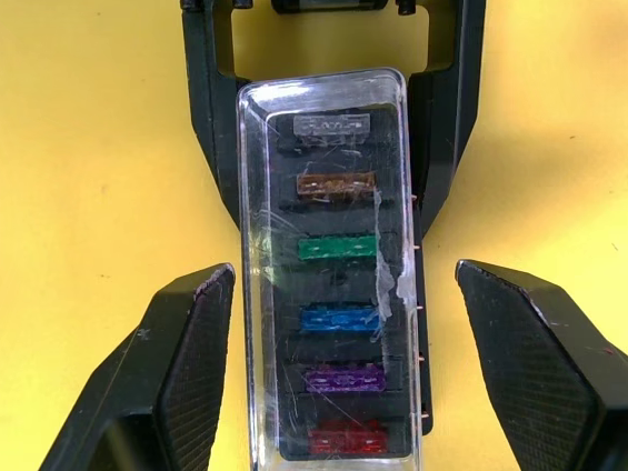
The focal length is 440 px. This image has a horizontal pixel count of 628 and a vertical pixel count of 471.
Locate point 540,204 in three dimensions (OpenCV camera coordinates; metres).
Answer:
(0.073, -0.010, 0.140)

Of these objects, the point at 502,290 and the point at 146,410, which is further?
the point at 502,290

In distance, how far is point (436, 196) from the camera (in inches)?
4.59

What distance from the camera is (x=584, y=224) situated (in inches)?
5.50

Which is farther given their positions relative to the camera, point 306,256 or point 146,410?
point 306,256

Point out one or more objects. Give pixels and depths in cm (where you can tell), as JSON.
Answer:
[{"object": "covered fuse box", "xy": [335, 306], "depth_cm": 10.8}, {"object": "clear cover", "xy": [330, 94]}]

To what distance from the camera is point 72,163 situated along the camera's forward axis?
0.147m

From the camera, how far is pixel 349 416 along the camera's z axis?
107 millimetres

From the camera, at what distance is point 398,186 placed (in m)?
0.106

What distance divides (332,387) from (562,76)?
0.123 m

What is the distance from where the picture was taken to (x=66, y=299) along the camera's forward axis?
0.146 m

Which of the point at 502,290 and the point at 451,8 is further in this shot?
the point at 451,8

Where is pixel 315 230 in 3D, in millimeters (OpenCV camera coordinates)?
(0, -1, 108)

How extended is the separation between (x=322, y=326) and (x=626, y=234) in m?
0.106

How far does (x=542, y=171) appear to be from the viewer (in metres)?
0.141

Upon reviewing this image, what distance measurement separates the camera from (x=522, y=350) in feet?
0.246

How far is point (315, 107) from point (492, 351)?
0.231 feet

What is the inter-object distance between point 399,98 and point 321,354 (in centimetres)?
6.5
